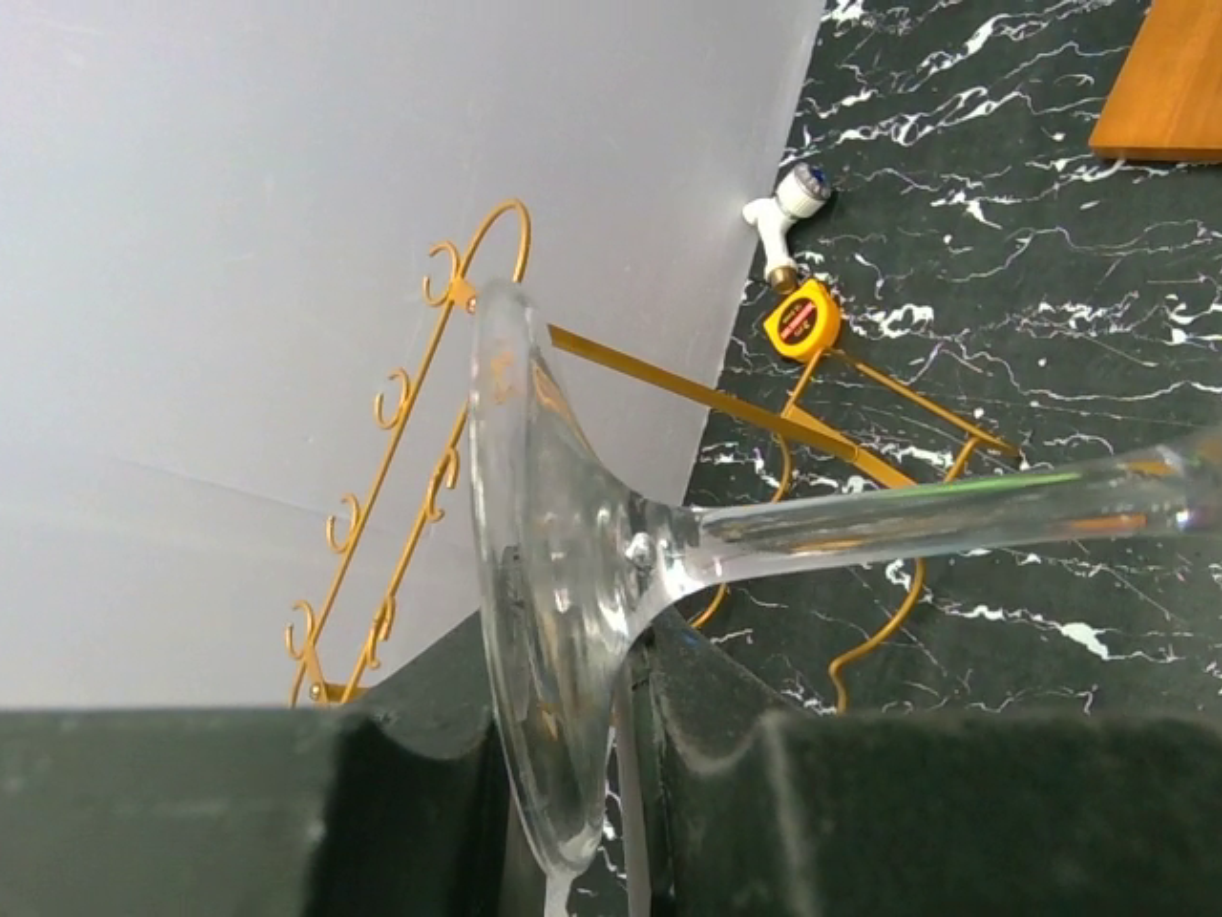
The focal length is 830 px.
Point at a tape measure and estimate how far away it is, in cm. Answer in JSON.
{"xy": [806, 319], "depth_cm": 65.4}
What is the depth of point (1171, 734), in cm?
3.4
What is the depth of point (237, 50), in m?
0.514
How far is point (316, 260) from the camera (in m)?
0.555
